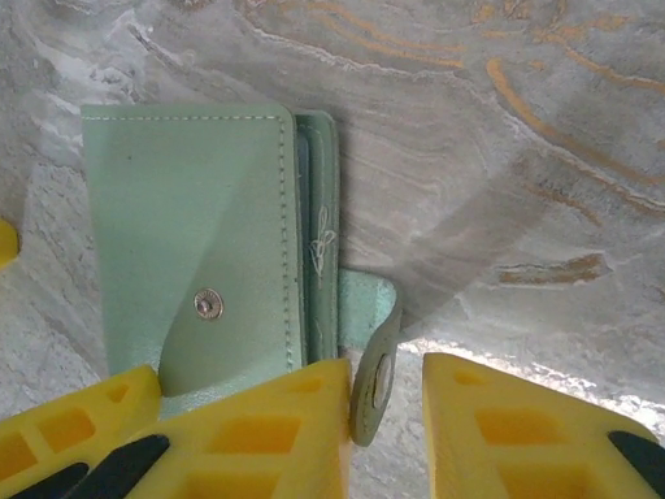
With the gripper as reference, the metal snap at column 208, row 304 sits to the left.
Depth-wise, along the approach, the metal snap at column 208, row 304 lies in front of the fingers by 3.8 cm.
